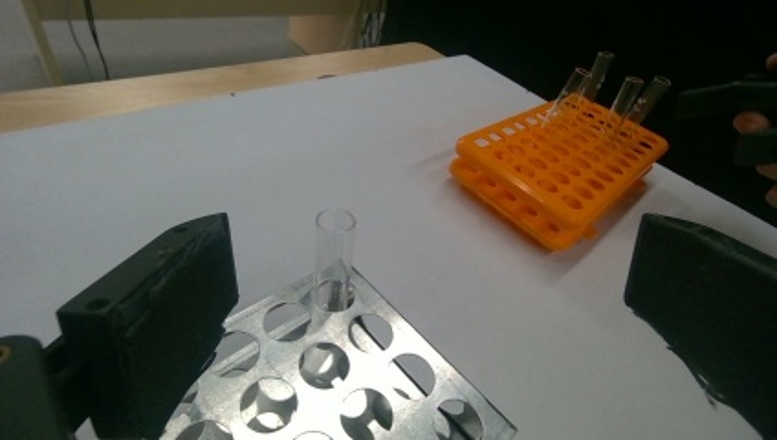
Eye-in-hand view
[request] The orange rack vs the tube near [336, 222], which is nearer the lens?
A. the tube B. the orange rack
[reply] A
[request] Set the gripper width for the tube near [336, 222]: how wide is it (millimetres)? Roughly is fine.
[reply] 14 mm.
